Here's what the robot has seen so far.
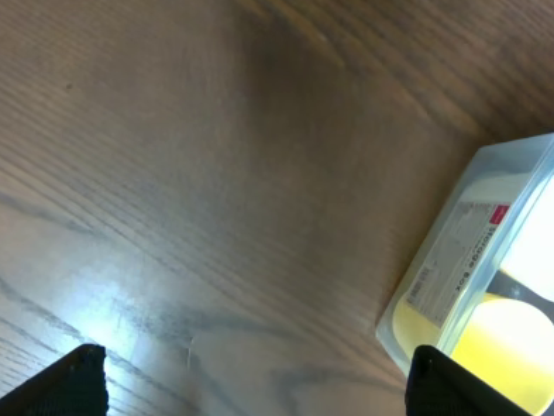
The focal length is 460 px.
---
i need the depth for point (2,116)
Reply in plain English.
Measured from the camera, point (2,116) is 283 mm away.
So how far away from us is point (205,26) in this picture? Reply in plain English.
Along the camera's viewing axis, point (205,26) is 299 mm out.
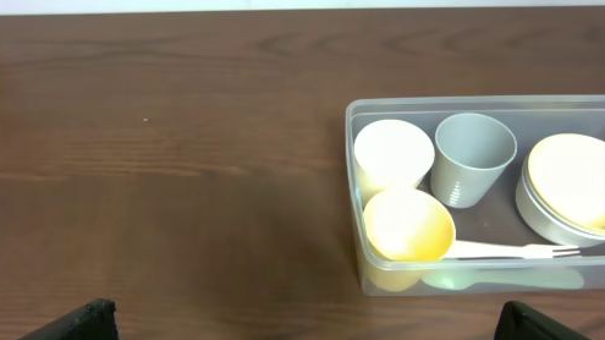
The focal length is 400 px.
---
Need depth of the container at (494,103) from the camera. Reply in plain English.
Along the camera's viewing axis, the container at (494,103) is 409 mm out.
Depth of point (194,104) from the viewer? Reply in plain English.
Seen from the camera, point (194,104) lies at a depth of 542 mm.
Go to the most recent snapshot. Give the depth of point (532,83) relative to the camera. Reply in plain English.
The picture puts point (532,83) at a depth of 568 mm.
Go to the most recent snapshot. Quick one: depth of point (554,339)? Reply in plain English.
Measured from the camera, point (554,339) is 73 mm away.
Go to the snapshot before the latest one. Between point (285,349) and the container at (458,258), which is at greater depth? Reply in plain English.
Comparing point (285,349) with the container at (458,258), the object at greater depth is point (285,349).
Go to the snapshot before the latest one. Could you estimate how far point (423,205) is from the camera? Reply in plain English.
Seen from the camera, point (423,205) lies at a depth of 336 mm.
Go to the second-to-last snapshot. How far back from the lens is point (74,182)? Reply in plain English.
In camera coordinates, point (74,182) has a depth of 294 mm.
